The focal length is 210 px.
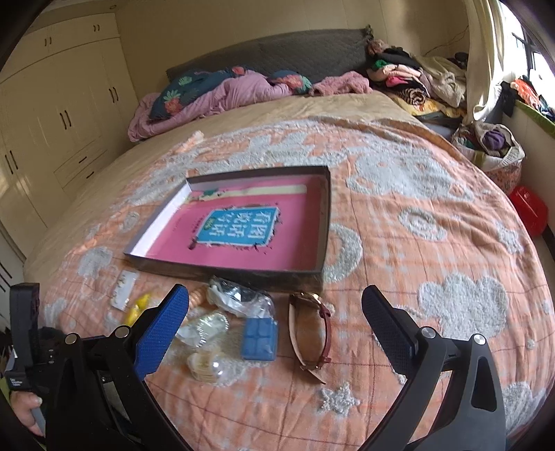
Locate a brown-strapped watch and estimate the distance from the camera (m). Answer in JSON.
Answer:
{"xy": [310, 333], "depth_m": 0.192}

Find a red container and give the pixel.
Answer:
[529, 210]

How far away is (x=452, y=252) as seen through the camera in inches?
8.14

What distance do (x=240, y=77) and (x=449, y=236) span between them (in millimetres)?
1570

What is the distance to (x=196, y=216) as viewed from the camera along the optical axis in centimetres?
36.7

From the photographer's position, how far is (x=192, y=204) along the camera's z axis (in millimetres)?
408

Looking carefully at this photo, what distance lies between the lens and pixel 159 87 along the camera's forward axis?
1.93m

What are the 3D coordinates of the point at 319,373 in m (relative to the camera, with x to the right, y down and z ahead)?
(0.040, 0.132, 0.158)

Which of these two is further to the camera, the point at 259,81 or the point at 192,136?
the point at 259,81

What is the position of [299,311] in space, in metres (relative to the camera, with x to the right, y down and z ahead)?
(0.025, 0.088, 0.212)

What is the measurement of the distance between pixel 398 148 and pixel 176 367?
612 mm

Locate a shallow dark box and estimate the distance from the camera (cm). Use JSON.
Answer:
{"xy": [314, 277], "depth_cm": 20.1}

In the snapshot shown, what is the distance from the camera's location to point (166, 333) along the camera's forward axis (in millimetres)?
83

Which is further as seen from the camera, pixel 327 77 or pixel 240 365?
pixel 327 77

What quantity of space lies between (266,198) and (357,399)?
0.32 metres

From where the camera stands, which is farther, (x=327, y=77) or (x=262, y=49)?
(x=262, y=49)

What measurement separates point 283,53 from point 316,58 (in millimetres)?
303

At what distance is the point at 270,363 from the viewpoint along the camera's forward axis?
0.582ft

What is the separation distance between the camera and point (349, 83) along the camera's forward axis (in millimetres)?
1076

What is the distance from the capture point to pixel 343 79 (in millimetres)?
1152
